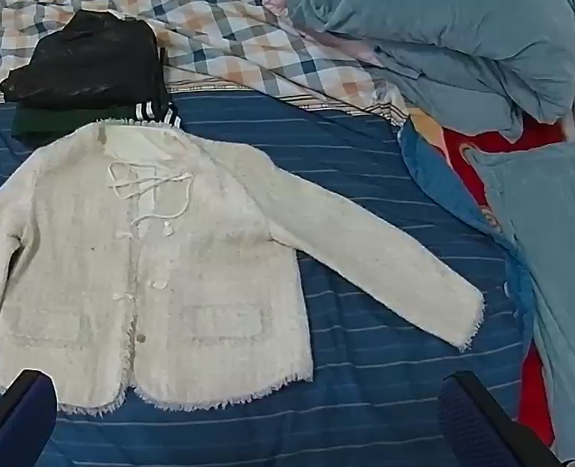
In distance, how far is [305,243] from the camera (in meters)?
0.754

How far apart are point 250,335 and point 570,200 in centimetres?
72.0

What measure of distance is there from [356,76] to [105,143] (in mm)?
535

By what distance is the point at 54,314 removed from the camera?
63.4 centimetres

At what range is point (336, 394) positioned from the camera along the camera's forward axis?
649 mm

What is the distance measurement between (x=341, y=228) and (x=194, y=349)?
322 millimetres

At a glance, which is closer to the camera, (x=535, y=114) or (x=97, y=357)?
(x=97, y=357)

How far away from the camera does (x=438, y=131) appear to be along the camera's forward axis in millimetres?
968

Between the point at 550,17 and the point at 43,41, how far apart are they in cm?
105.0

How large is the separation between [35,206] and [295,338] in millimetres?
489

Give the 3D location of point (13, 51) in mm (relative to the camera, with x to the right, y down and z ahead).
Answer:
(-642, -440, 881)

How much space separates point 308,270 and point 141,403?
1.101ft

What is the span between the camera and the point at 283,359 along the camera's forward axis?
65.3cm

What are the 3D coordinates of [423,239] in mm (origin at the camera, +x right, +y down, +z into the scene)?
(251, 11, 815)

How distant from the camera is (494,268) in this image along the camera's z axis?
2.650 feet

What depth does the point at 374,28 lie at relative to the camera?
84.2 centimetres

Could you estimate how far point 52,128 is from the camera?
2.481 ft

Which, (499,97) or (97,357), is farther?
(499,97)

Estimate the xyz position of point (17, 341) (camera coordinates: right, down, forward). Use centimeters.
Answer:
(-40.7, 16.5, 59.2)

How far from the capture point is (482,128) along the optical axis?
97.7cm

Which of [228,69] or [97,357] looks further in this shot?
[228,69]
